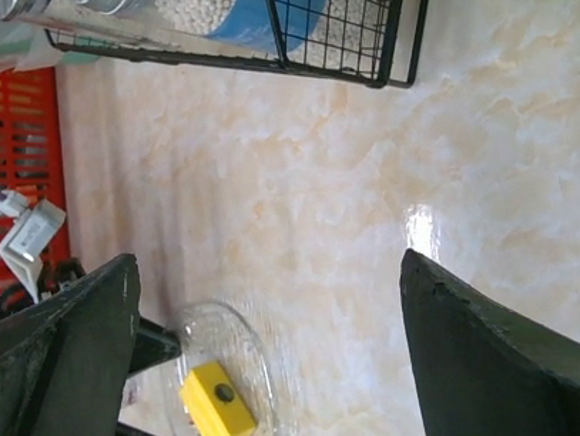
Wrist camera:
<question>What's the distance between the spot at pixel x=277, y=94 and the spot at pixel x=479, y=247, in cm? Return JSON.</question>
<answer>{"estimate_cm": 18.7}</answer>
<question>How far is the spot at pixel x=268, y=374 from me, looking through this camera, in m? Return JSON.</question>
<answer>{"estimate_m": 0.434}</answer>
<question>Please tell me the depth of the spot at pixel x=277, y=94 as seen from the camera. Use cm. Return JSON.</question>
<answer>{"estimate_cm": 41.1}</answer>
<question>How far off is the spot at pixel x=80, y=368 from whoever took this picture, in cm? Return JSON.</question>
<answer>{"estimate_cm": 10.3}</answer>
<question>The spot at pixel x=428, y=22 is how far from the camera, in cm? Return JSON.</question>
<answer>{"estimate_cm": 32.0}</answer>
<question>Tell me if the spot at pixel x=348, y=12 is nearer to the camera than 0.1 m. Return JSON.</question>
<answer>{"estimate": false}</answer>
